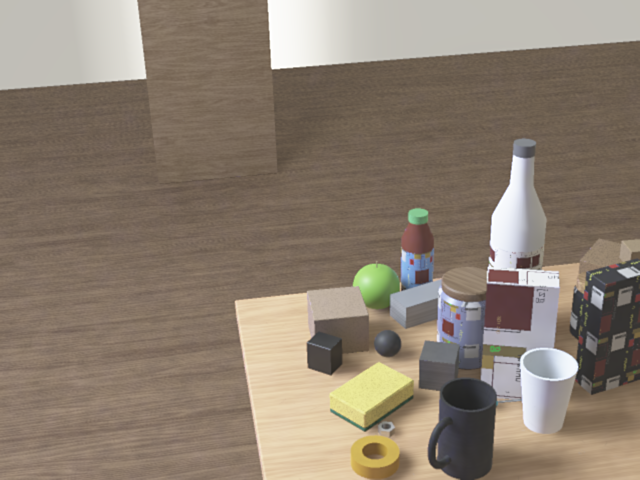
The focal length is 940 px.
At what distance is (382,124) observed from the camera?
483.6 cm

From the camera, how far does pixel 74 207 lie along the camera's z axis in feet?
13.27

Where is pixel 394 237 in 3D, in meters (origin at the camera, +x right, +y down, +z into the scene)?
(0.294, -0.010, 3.706)

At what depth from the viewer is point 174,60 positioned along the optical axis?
3.99 m

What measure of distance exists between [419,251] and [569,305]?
0.832 ft

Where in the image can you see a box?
[516,323]

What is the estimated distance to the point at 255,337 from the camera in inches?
56.08

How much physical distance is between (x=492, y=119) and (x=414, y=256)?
3.53 metres

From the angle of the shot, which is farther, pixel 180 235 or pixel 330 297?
pixel 180 235

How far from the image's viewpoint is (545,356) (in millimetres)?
1216

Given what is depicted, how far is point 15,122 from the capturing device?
502.7 cm

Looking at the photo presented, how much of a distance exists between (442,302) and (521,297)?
14.1 centimetres

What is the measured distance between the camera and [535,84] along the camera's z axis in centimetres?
533.8

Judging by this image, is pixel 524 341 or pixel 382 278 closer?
pixel 524 341

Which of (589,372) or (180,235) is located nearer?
(589,372)

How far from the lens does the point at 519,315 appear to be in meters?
1.21

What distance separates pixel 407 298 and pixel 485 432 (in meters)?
0.37

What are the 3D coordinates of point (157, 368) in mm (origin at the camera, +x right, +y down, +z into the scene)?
(-511, 404, 2956)
